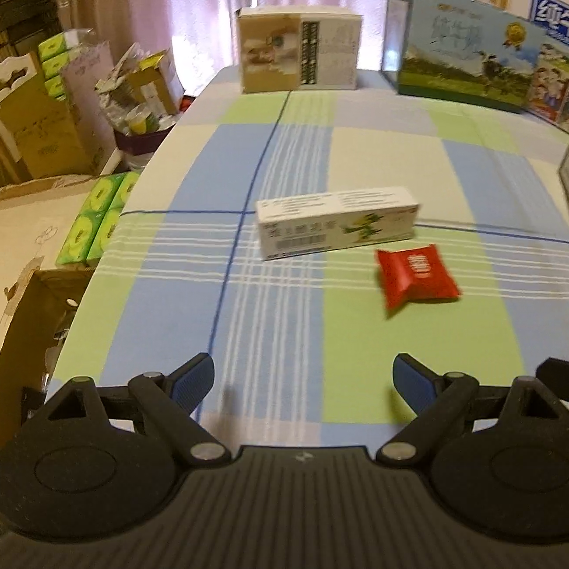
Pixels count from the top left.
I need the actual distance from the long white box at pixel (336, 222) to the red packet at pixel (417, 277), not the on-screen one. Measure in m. 0.071 metres.
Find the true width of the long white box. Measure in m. 0.044 metres.
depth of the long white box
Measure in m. 0.238 metres.
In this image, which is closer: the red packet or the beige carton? The red packet.
